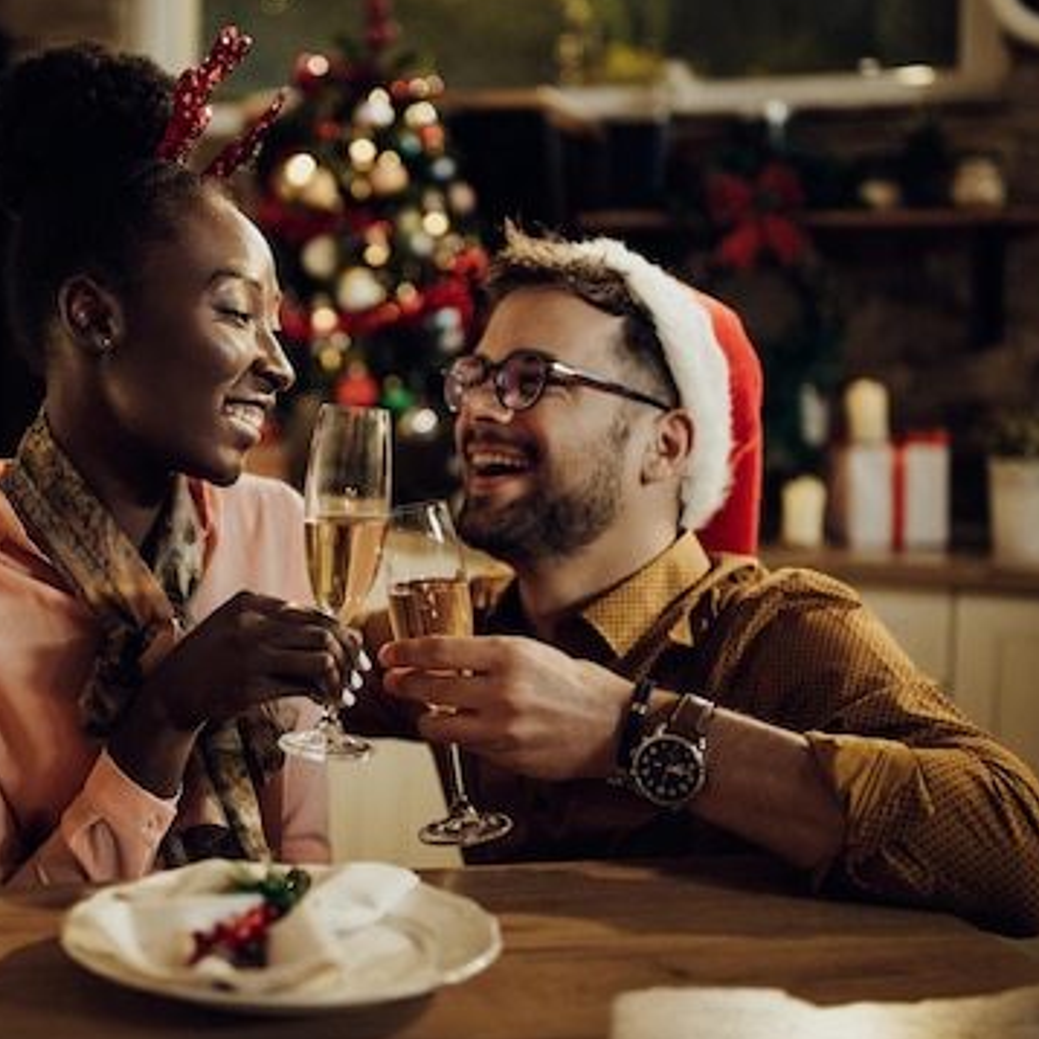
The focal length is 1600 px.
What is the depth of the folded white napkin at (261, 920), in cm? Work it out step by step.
Opposite edges: (63, 936), (406, 943)
True span ≈ 22.7 cm
Span in the image = √((406 − 63)² + (943 − 936)²) = 343 px
Distance from the camera = focal length × true span ÷ span in the image = 1600 × 22.7 ÷ 343 = 105.9 cm
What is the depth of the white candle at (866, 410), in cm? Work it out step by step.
Opposite edges: (867, 377), (867, 444)
True span ≈ 14.9 cm
Span in the image = 444 − 377 = 67 px
Distance from the camera = focal length × true span ÷ span in the image = 1600 × 14.9 ÷ 67 = 355.8 cm
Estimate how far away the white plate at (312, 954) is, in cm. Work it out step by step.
Opposite edges: (60, 937), (501, 937)
True span ≈ 28.4 cm
Span in the image = 501 − 60 = 441 px
Distance from the camera = focal length × true span ÷ span in the image = 1600 × 28.4 ÷ 441 = 103.0 cm
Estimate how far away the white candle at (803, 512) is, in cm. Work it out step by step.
Opposite edges: (804, 475), (803, 548)
True span ≈ 16.1 cm
Span in the image = √((804 − 803)² + (548 − 475)²) = 73 px
Distance from the camera = focal length × true span ÷ span in the image = 1600 × 16.1 ÷ 73 = 352.9 cm
